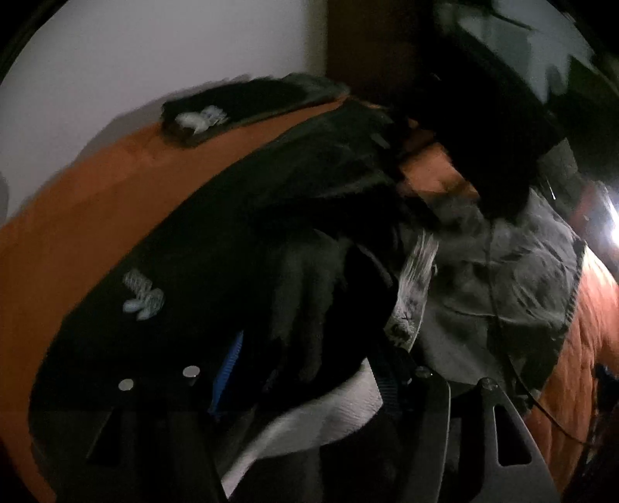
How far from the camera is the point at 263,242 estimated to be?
0.763 ft

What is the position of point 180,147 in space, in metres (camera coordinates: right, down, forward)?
(-0.276, -0.243, 0.423)

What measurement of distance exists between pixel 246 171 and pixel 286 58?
2.998 feet

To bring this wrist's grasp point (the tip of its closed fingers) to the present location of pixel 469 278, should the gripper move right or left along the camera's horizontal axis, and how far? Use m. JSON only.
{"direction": "right", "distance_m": 0.157}

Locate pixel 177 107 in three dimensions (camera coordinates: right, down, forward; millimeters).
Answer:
(-327, -382, 440)

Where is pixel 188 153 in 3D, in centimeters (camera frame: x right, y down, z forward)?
(-24.1, -21.5, 40.6)

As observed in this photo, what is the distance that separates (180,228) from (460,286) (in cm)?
30.0

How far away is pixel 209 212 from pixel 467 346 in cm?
30.9

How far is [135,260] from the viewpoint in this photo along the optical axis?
0.678 feet

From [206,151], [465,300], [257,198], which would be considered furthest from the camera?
[206,151]

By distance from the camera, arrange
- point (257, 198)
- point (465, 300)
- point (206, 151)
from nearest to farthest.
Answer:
point (465, 300) → point (257, 198) → point (206, 151)

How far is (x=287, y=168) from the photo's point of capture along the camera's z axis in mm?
319

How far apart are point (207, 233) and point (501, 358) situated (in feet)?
1.083

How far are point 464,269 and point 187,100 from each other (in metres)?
0.694

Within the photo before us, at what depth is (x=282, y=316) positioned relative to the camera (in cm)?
18.0

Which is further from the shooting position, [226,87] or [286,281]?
[226,87]

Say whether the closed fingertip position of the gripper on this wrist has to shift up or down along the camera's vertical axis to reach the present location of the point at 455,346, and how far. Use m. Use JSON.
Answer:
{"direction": "down", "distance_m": 0.044}

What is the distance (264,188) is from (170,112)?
1.380 ft

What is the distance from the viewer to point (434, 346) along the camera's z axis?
17.7 cm

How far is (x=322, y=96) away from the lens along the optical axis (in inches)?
22.26

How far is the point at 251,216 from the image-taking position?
0.844ft

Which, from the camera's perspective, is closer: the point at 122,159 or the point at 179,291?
the point at 179,291

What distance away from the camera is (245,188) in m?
0.289

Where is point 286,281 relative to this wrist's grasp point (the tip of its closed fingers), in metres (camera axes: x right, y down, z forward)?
(-0.018, -0.016, 0.069)

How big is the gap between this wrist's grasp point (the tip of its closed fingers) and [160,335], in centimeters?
13.5

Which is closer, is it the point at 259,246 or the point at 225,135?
the point at 259,246

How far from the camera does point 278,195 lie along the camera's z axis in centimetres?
28.3
